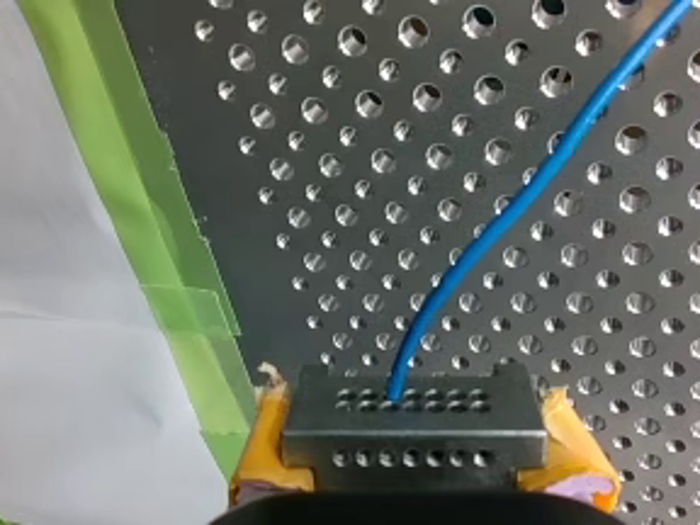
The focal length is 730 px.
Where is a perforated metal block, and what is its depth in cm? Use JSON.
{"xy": [448, 441], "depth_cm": 11.1}
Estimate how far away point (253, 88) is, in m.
0.25
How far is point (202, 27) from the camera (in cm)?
24.0
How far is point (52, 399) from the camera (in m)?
0.43
